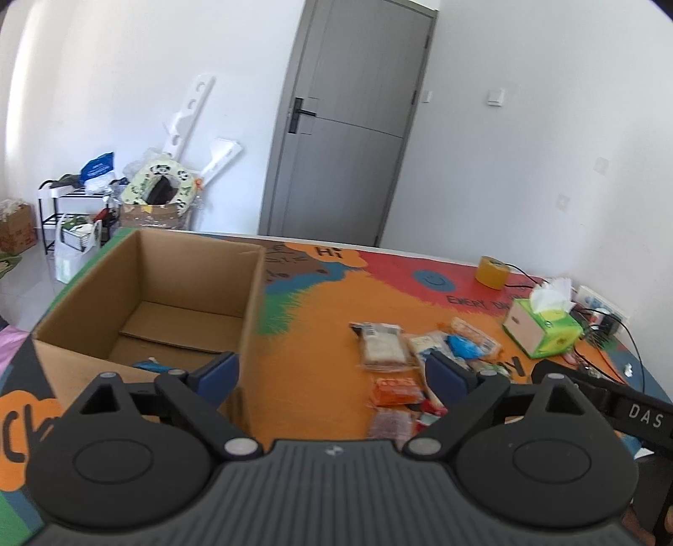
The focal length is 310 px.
Out of the surface at (461, 225) and the surface at (417, 260), which is closer in? Return JSON.
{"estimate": "surface at (417, 260)"}

How far off is the surface at (547, 221) from whoever took this picture in inches? Roughly is fine. Return JSON.
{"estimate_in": 35}

Which object lies further away from the lens, the surface at (354, 331) or the surface at (397, 302)? Return JSON.
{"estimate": "surface at (397, 302)"}

How far off is the surface at (467, 33) from whoever took this picture in inches? Roughly is fine. Return JSON.
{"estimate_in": 47}

How far are the surface at (246, 282) and the surface at (417, 260) from each other in inches? Roughly is fine. Return JSON.
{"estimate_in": 18}

